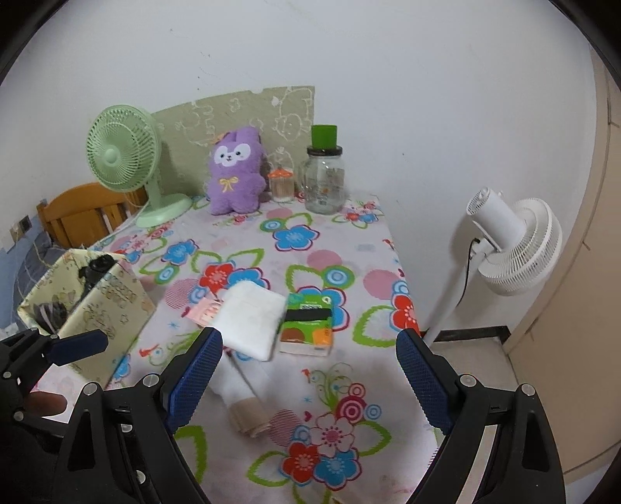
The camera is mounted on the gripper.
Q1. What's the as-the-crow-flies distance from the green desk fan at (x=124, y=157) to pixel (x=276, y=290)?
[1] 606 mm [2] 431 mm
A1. [2]

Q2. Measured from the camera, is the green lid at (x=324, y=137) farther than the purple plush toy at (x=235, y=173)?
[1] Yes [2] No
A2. [2]

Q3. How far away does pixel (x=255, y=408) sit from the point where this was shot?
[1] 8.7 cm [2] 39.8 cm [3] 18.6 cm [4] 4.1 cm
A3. [3]

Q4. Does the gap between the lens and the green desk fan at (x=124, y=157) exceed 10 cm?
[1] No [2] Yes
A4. [2]

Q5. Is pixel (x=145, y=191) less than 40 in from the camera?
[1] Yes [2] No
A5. [1]

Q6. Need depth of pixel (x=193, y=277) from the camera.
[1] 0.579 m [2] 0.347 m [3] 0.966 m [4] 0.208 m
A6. [2]

